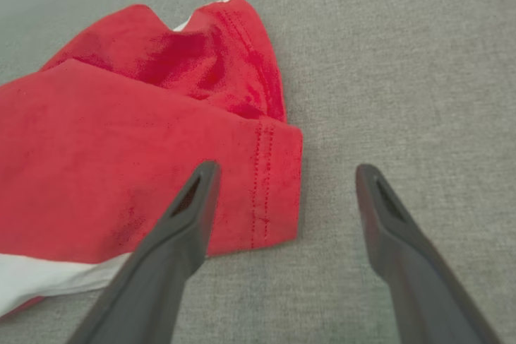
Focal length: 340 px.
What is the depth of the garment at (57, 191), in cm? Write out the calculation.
Real size ≈ 10.9 cm
Edge pixels: (26, 75), (84, 289)
Size in the image = √((84 - 26)² + (289 - 75)²) = 222 px
Distance = focal length × real size / size in the image = 340 × 10.9 / 222 = 16.7 cm
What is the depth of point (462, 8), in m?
0.19
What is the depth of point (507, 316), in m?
0.12
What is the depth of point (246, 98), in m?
0.17
